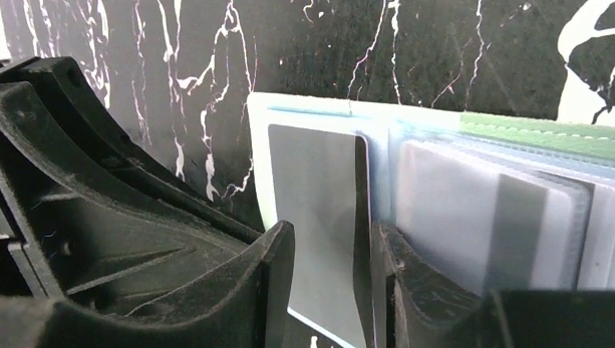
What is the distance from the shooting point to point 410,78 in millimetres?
134

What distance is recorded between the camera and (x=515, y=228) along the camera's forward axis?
0.371ft

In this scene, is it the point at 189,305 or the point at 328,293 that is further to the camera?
the point at 328,293

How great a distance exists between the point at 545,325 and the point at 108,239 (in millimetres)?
174

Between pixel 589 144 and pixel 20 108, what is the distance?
0.551ft

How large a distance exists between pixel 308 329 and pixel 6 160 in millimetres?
140

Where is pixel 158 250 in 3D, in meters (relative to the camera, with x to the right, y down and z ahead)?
(-0.060, 0.031, 0.181)

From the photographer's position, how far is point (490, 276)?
12.1 centimetres

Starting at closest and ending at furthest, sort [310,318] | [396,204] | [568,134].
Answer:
[568,134] < [396,204] < [310,318]

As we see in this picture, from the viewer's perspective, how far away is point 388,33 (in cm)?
13.6

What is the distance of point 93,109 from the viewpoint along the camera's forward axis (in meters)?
0.189

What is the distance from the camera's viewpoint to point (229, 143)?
223 mm

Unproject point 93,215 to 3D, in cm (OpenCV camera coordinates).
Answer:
(-7.9, 1.5, 17.0)

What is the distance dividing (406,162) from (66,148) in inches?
4.63

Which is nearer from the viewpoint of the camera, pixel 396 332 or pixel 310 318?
pixel 396 332

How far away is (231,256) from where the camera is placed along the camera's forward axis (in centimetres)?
18.8

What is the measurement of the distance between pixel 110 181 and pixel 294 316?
0.349 ft

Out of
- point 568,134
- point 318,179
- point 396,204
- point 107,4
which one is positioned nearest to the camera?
point 568,134

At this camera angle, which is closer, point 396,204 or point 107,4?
point 396,204

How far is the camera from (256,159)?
0.655 ft

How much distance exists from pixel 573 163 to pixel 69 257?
0.176 metres

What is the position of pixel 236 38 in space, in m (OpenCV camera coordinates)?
(-0.031, -0.060, 0.197)

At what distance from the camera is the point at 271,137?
18.7 centimetres
